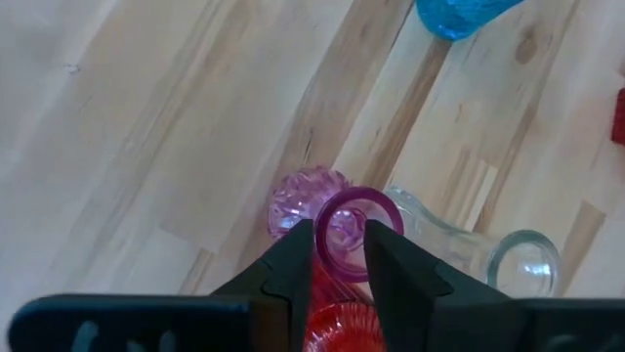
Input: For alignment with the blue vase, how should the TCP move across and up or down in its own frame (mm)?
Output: Right 91 mm, up 88 mm
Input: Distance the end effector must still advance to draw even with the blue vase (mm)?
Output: 162 mm
